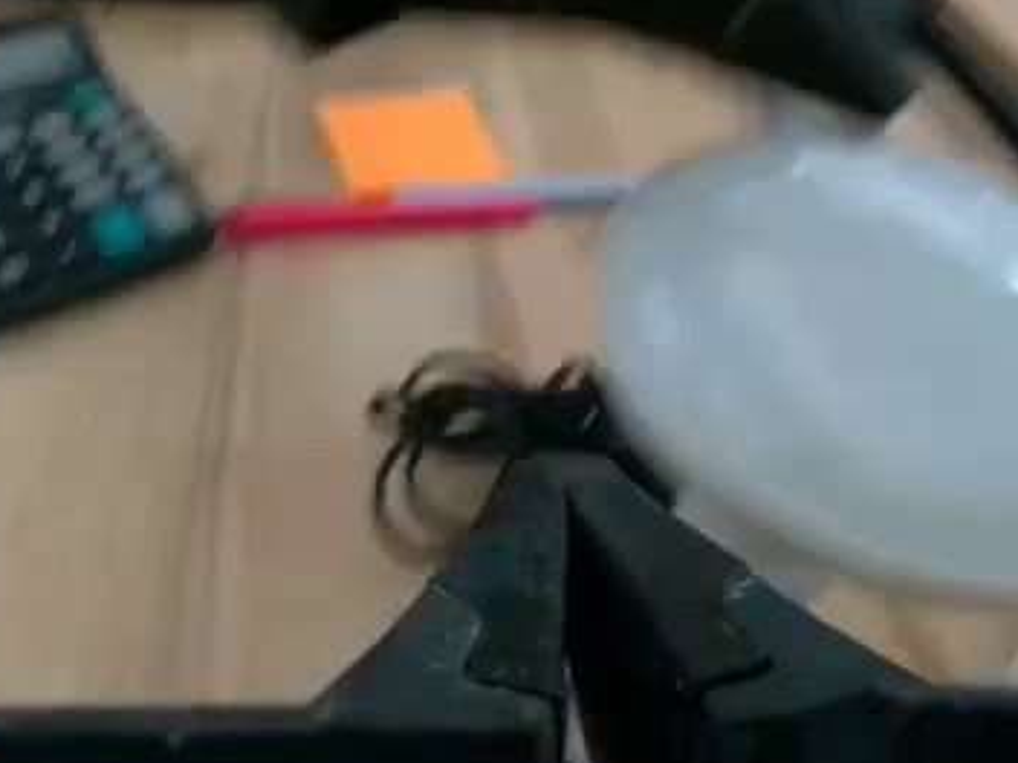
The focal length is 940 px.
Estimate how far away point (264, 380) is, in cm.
33.5
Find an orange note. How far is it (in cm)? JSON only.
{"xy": [406, 137], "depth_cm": 44.4}
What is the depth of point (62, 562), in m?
0.277
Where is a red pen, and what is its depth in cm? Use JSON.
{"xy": [273, 221], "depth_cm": 38.4}
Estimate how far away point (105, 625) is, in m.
0.265
